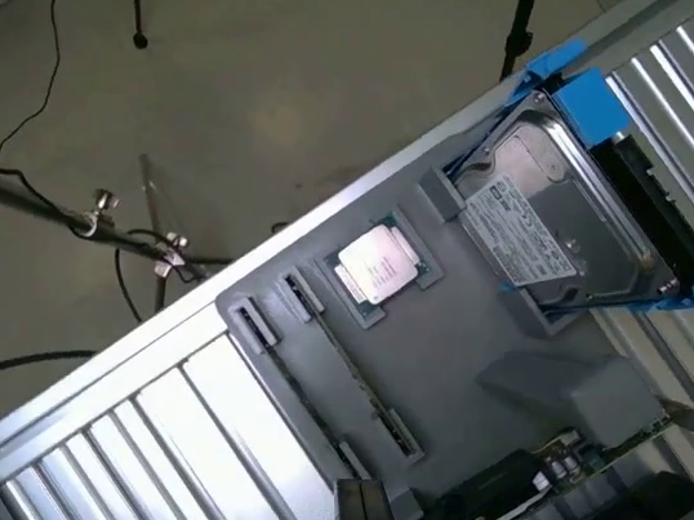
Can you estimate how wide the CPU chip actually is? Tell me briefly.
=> Measured across, the CPU chip comes to 4.9 centimetres.
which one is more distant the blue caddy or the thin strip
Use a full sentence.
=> Of the blue caddy and the thin strip, the camera is farther from the thin strip.
